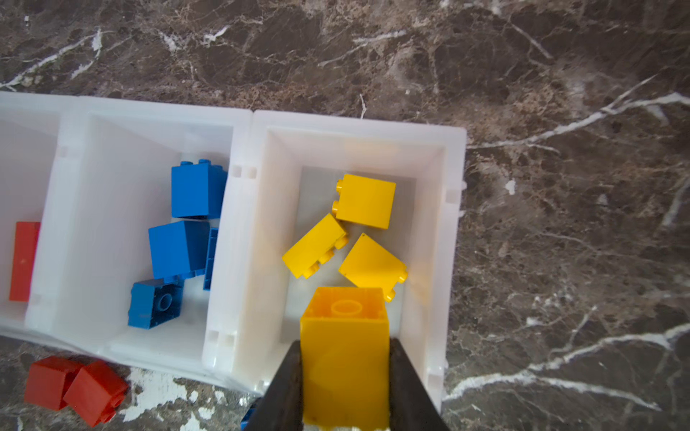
Given the point at (248, 85) and the point at (102, 113), return the one closer to the camera. Answer in a sentence.

In this photo, of the point at (248, 85) and the point at (102, 113), the one closer to the camera is the point at (102, 113).

Which is farther from the spot the photo was taken from, the point at (428, 77) or the point at (268, 415)? Answer in a sentence.

Of the two, the point at (428, 77) and the point at (268, 415), the farther is the point at (428, 77).

Roughly how far is the point at (117, 359) from the point at (428, 77) in the actual scene in meters? No need to be exact. Answer in a sentence.

In the real scene, the point at (117, 359) and the point at (428, 77) are separated by 0.33 meters, point to point.

What's the camera's distance to the point at (179, 172) in meters? No need to be exact. Answer in a sentence.

The point at (179, 172) appears at a camera distance of 0.19 meters.

how far is it the point at (179, 172) to the point at (268, 415)
Give it in meters. No need to be exact. Answer in a sentence.

Going straight from the point at (179, 172) to the point at (268, 415) covers 0.19 meters.

